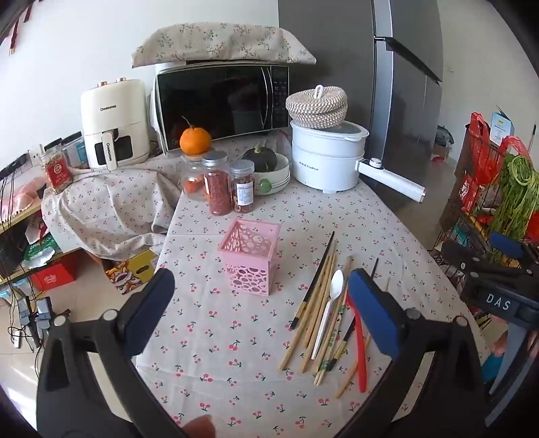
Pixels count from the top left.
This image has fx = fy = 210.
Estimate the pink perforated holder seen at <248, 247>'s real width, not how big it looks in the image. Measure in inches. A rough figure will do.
About 3 in, judging by the image.
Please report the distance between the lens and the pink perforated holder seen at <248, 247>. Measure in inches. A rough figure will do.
That's 14 in.
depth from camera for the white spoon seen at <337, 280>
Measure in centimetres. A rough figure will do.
That's 33 cm.
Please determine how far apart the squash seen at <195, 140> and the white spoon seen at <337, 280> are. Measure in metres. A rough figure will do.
roughly 0.44 m
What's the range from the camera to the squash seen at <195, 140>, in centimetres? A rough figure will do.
About 48 cm from the camera.
